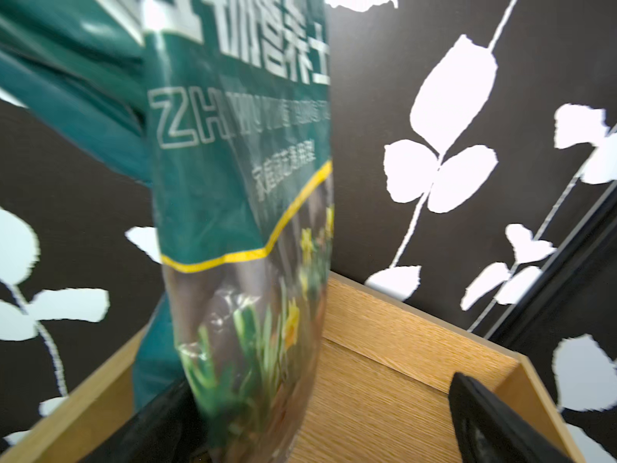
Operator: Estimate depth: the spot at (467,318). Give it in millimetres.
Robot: Roughly 420mm.
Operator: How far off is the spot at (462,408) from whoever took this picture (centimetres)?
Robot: Its depth is about 8.1cm.
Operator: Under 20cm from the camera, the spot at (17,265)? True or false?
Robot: false
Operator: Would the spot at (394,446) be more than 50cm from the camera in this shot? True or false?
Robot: false
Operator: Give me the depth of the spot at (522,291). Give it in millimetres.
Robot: 410mm, roughly.
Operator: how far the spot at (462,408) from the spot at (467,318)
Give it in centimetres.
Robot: Estimated: 41.2cm.
